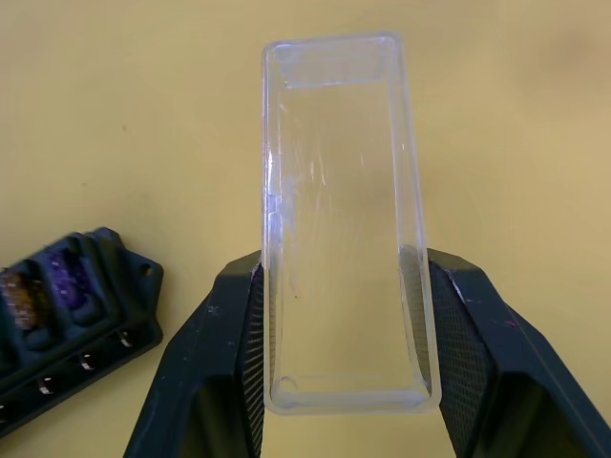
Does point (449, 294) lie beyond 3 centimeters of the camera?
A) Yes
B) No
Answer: A) Yes
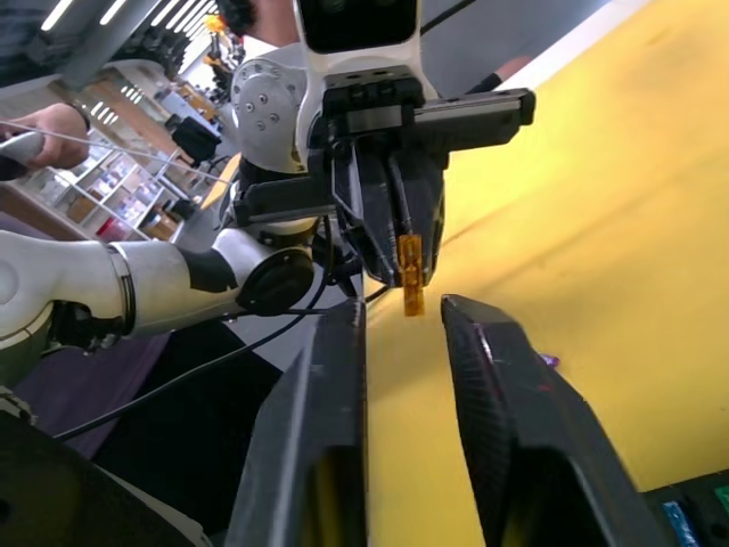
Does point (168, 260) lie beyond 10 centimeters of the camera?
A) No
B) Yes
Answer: B) Yes
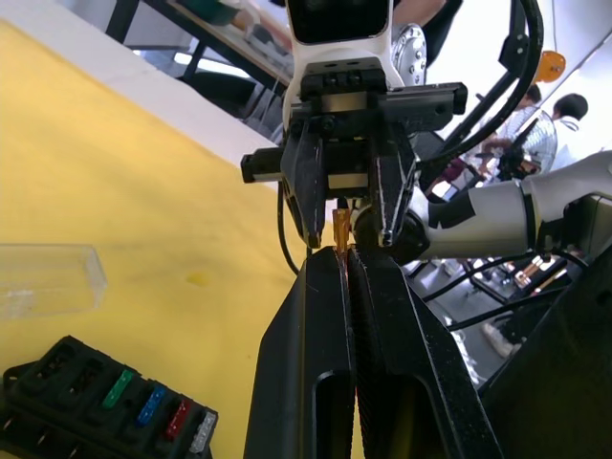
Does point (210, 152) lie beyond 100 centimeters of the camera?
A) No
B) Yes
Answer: A) No
